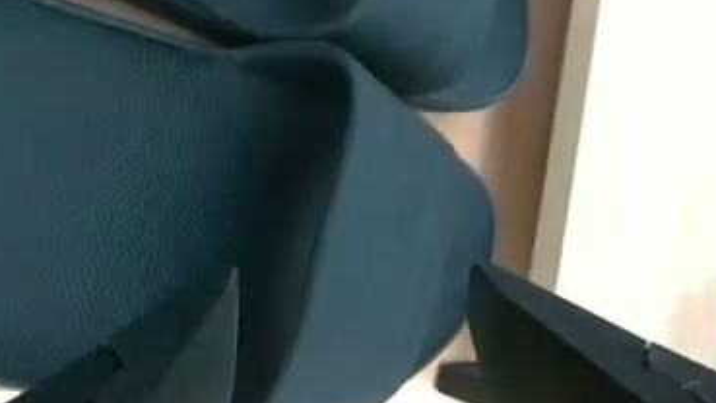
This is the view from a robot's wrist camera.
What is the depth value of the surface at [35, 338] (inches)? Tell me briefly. Measured from the camera, the surface at [35, 338] is 4.9in away.
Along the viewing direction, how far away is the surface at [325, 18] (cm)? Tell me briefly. The surface at [325, 18] sits 14.6cm from the camera.
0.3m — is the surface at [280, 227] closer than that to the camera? yes
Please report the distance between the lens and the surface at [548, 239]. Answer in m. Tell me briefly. The surface at [548, 239] is at a depth of 0.246m.
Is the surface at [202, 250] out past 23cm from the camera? no
